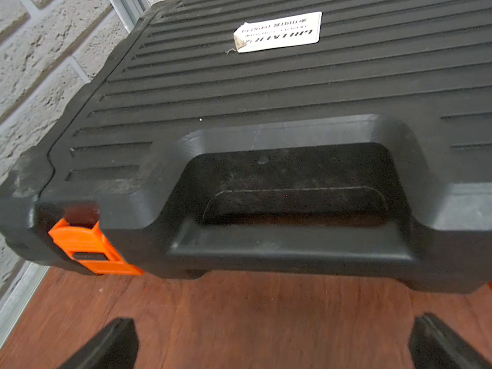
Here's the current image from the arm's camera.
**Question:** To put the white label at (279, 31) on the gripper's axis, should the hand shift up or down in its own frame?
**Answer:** up

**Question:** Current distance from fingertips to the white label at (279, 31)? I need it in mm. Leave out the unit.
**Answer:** 178

